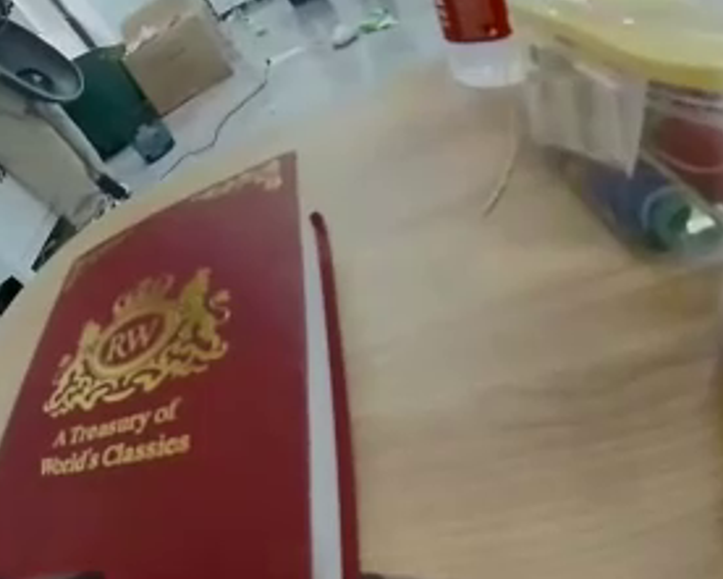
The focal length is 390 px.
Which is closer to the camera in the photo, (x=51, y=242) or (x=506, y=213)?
(x=506, y=213)

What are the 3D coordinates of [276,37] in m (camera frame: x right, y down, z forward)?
(-0.478, -1.768, 2.623)

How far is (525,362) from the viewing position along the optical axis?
152 mm

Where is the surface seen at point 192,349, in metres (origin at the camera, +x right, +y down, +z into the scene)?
(-0.060, 0.021, 0.133)

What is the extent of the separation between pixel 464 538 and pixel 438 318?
8.9cm

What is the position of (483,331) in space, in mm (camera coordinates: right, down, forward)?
(49, 16, 166)

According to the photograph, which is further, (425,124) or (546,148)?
(425,124)

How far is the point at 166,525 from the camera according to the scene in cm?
8.4

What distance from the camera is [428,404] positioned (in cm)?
15.0

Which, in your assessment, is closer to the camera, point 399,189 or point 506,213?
point 506,213

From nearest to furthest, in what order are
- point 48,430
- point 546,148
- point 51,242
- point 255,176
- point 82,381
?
point 48,430, point 82,381, point 255,176, point 546,148, point 51,242

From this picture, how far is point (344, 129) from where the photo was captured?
32.1cm

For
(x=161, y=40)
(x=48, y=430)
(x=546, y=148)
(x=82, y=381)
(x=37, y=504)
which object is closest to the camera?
(x=37, y=504)

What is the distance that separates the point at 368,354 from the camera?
17.2cm

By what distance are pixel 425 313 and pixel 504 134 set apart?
0.14 meters

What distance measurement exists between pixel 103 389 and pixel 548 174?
243 millimetres

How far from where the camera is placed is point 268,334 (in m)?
0.13

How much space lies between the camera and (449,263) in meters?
0.20

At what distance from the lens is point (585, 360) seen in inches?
5.76

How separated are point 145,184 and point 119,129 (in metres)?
0.86

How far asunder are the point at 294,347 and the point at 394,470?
5.7cm

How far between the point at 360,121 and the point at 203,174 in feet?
0.50

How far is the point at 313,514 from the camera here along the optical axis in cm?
8.7
